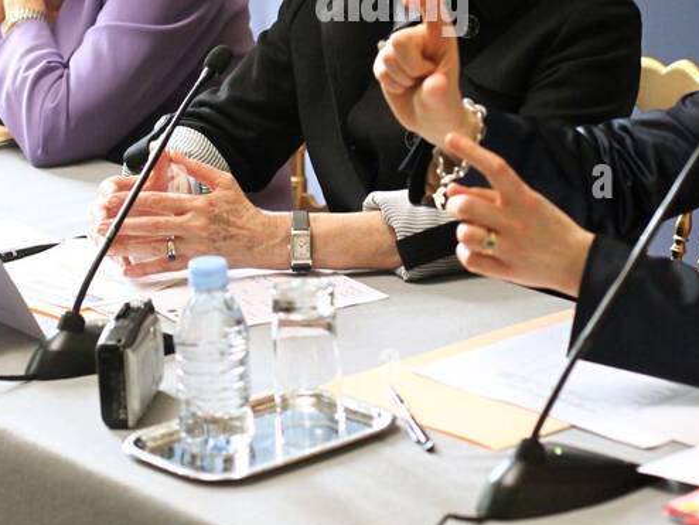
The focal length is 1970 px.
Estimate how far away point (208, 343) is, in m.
1.773
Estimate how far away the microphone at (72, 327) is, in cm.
200.0
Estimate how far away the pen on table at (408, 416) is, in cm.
178.9
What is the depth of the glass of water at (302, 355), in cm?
183.3
